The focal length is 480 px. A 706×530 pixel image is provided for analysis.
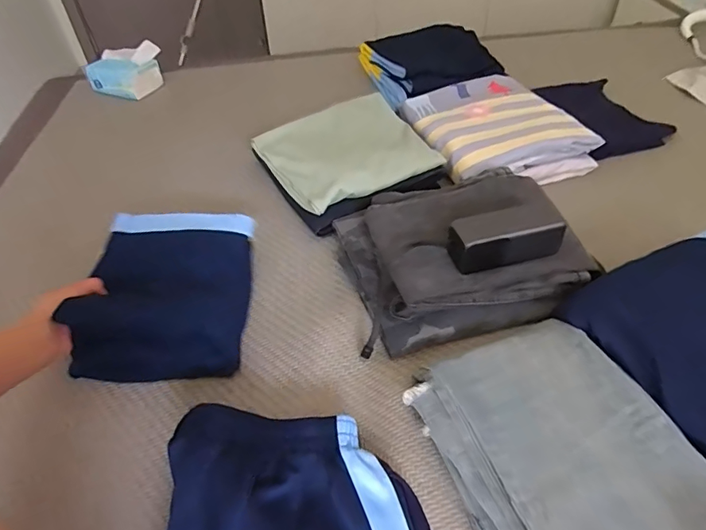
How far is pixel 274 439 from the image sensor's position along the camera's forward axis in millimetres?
477

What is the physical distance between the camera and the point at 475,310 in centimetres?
60.3

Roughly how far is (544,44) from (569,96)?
280mm

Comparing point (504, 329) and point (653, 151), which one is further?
point (653, 151)

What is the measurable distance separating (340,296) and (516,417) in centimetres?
27.4

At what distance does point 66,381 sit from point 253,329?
0.23 metres

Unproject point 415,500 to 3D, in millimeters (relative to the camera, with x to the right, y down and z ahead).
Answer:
(59, 225, 474)

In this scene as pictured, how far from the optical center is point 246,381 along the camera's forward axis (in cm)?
58.9

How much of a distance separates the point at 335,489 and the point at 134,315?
0.31m

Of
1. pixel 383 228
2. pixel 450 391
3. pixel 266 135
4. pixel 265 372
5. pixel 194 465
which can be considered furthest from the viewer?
pixel 266 135

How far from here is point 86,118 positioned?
3.919ft

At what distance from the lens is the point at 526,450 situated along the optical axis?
0.48m

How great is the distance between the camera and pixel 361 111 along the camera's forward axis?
0.88 metres

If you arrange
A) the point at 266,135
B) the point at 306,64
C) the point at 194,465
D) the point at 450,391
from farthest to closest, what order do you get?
1. the point at 306,64
2. the point at 266,135
3. the point at 450,391
4. the point at 194,465

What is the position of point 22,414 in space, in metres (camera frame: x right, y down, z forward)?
(-0.385, 0.173, 0.546)

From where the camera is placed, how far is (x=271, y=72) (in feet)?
4.05

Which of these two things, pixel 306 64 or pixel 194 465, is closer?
pixel 194 465

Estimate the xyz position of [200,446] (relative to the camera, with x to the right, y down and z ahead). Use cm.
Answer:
(-14.4, 17.1, 45.2)

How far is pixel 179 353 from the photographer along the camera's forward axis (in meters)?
0.56

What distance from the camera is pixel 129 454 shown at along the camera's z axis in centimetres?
52.8

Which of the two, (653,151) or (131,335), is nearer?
(131,335)

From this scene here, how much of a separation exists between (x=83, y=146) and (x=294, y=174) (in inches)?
30.39

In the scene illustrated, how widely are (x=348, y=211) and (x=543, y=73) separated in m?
0.72
